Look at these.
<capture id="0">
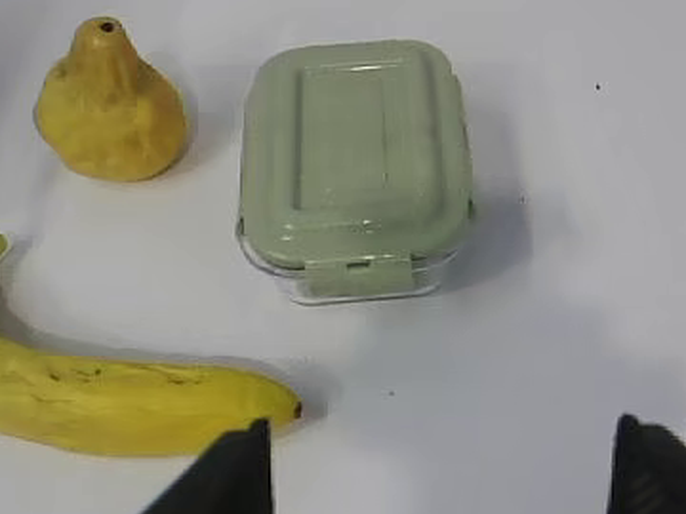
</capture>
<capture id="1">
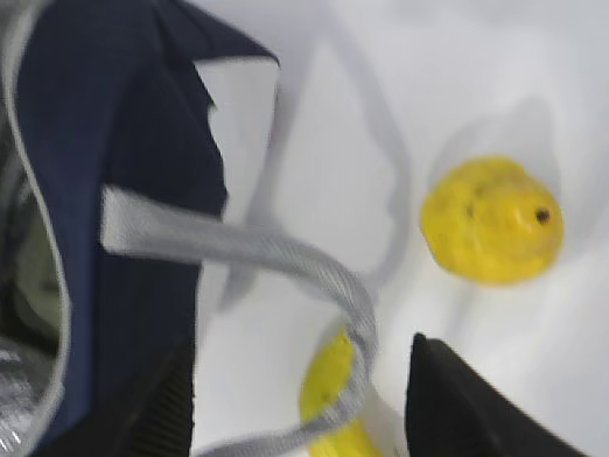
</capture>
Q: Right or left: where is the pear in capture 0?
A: Left
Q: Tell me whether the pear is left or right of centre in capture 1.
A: Right
